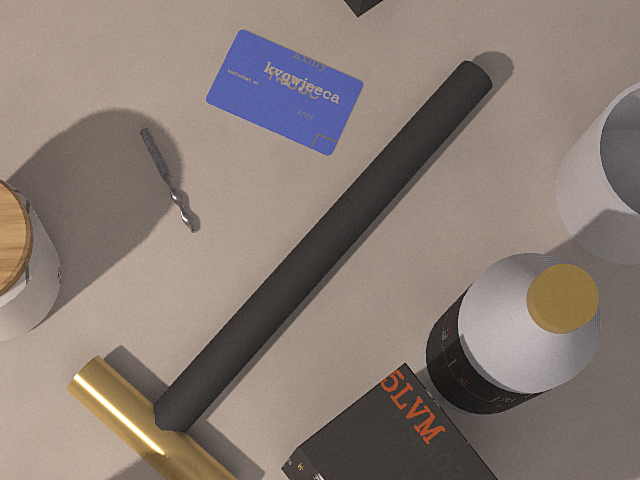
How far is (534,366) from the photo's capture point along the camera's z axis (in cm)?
60.6

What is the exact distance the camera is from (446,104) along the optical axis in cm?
77.4

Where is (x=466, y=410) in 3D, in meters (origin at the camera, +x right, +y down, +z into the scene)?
(0.085, 0.099, 0.738)

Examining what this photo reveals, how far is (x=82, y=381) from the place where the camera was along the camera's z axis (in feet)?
2.355

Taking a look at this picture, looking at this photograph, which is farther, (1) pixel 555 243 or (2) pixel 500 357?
(1) pixel 555 243

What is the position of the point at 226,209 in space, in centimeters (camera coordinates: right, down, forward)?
(-5.7, -1.9, 77.4)

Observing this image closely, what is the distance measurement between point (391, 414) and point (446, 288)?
0.199m

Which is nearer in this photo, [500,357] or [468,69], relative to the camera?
[500,357]

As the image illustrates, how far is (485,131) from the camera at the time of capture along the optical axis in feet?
2.620

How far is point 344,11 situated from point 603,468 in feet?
1.069

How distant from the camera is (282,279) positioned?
0.741 m

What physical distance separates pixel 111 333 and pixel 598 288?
0.298 metres

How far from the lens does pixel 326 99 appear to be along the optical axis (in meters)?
0.795

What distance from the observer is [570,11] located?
822 millimetres

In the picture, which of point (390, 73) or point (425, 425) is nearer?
point (425, 425)

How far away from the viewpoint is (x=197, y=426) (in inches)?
29.23

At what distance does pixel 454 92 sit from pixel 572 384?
191 millimetres
